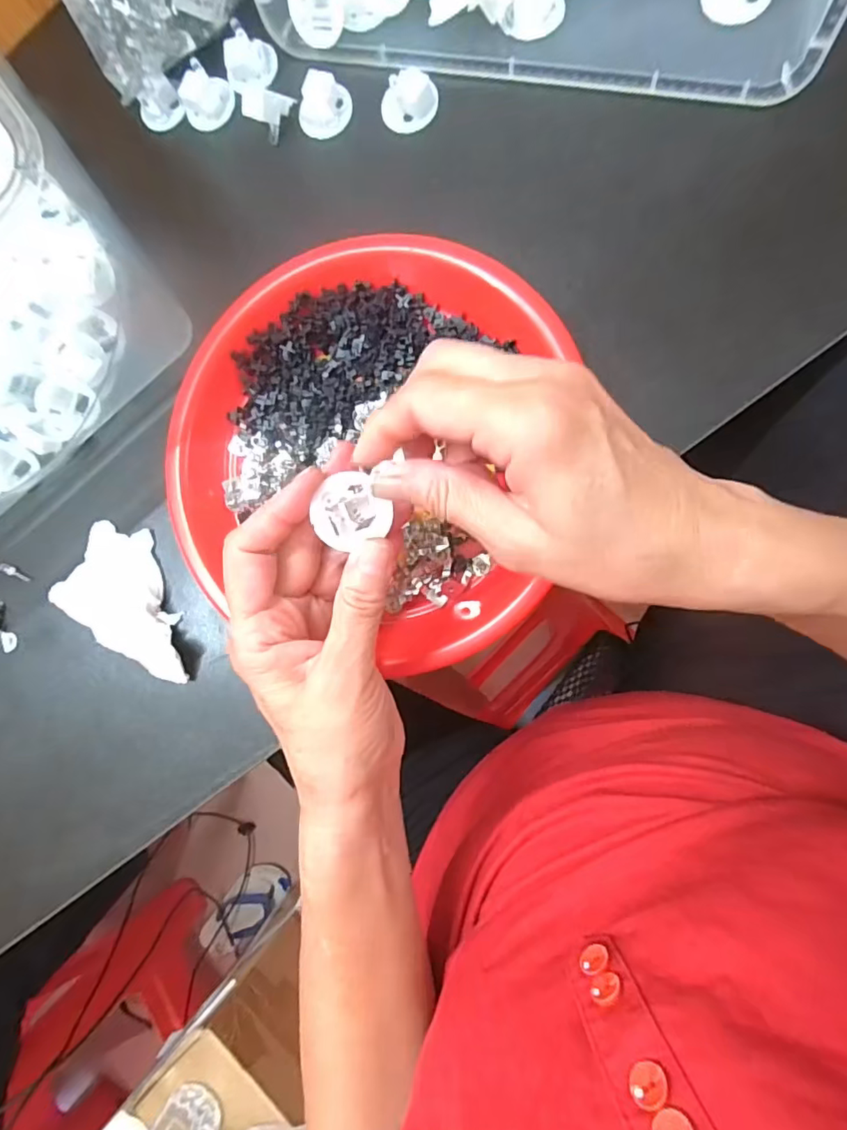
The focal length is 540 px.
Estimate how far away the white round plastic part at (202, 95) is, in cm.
33.4
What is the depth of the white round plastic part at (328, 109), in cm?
32.0
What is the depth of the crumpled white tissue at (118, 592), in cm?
32.5
